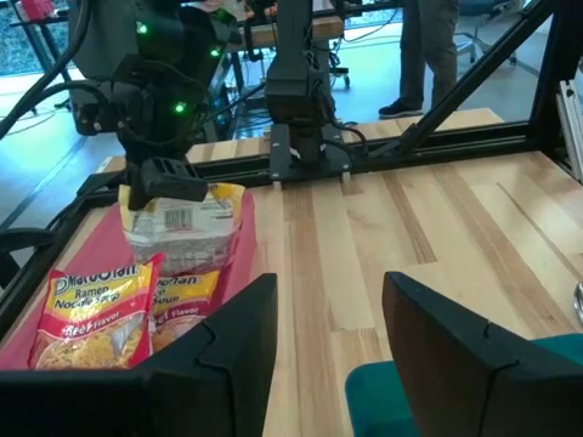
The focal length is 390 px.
Relative to the yellow-and-white snack bag @ [182, 231], the spot at pixel [511, 81] is further back by 254 centimetres.
The depth gap between the spot at pixel [468, 364] and the farther spot at pixel [56, 206] is 234 centimetres.
Looking through the camera, the spot at pixel [0, 160] is about 310 centimetres away.
The spot at pixel [184, 142] sits 38 centimetres from the camera.
Comparing the spot at pixel [254, 119] and the spot at pixel [498, 120], the smaller distance from the camera belongs to the spot at pixel [498, 120].
The spot at pixel [184, 142] and the spot at pixel [511, 81] sit about 325 centimetres from each other.
